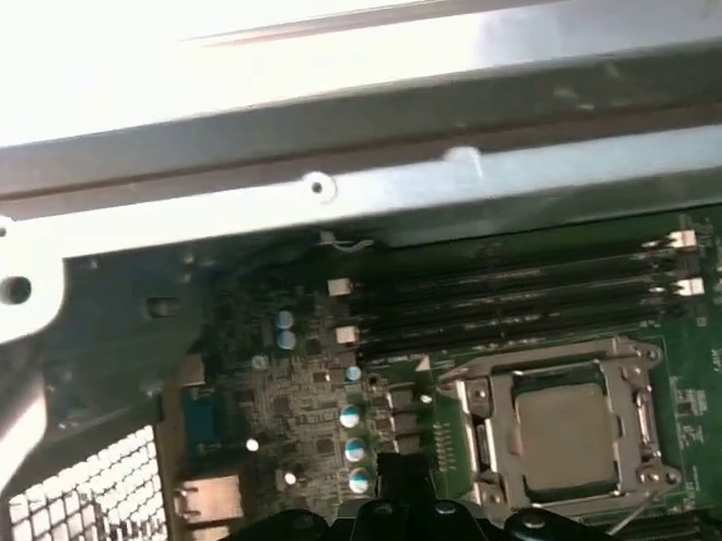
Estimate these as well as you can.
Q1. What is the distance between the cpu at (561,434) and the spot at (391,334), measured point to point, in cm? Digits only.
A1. 8.6

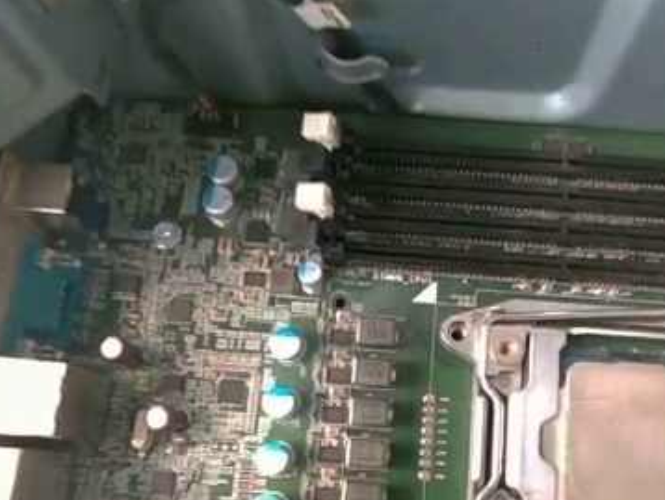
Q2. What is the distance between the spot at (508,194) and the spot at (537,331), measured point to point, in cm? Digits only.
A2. 4.1

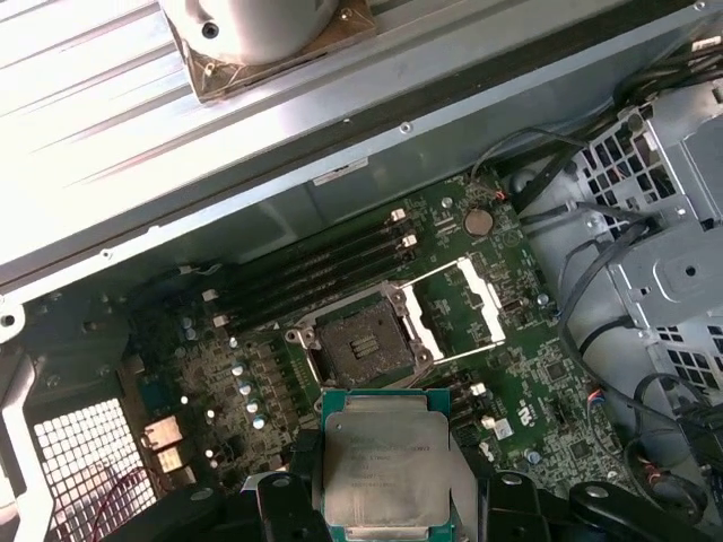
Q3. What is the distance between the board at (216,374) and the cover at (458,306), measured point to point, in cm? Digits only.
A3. 18.6

